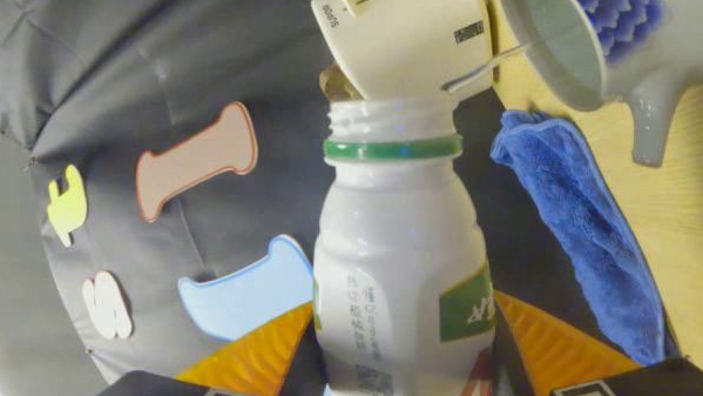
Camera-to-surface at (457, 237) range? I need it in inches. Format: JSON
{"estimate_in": 4}
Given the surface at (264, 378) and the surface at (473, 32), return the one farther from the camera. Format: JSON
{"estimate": "surface at (473, 32)"}
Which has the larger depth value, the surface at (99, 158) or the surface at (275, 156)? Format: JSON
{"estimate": "surface at (99, 158)"}
